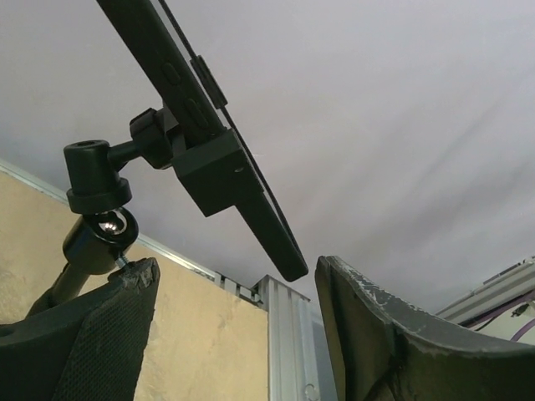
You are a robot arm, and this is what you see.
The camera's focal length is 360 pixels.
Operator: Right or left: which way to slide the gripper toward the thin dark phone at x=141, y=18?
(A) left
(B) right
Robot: (A) left
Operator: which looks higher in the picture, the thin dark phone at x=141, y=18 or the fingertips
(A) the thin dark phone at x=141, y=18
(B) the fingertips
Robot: (A) the thin dark phone at x=141, y=18
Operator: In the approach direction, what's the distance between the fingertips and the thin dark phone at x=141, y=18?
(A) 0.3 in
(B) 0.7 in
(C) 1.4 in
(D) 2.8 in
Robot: (B) 0.7 in
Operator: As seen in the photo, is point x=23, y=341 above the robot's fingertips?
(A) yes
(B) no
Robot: (B) no
